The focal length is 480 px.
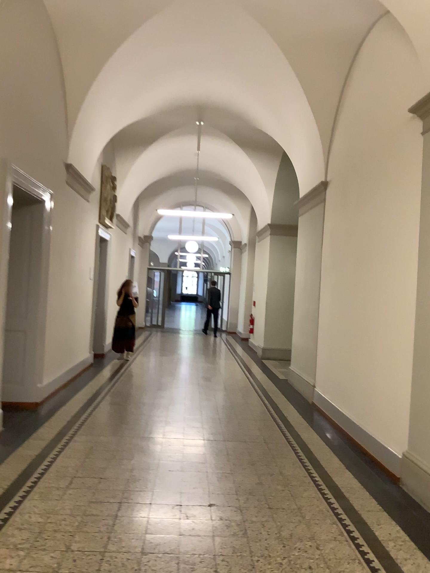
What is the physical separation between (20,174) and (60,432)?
8.09 feet

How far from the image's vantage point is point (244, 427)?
197 inches

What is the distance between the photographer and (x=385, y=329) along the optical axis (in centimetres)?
432

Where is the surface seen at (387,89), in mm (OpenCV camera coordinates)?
(1603, -1826, 4461)

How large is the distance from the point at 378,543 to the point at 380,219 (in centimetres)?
283

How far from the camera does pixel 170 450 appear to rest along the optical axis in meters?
4.22

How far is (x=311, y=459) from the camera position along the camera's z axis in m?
4.19

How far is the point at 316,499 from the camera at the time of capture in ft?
11.2

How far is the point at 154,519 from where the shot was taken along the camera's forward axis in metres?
2.98

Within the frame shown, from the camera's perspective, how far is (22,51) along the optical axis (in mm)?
4500

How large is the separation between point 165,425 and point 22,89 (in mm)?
3559

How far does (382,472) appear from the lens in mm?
4035

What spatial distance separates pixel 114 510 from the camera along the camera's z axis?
3.06 metres

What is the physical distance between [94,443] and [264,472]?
154cm

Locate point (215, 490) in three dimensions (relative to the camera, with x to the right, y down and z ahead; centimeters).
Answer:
(-1, 149, 345)

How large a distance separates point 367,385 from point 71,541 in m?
3.05

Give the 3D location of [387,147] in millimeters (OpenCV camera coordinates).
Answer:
(1586, -1269, 4414)

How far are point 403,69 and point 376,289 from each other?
1.97 m
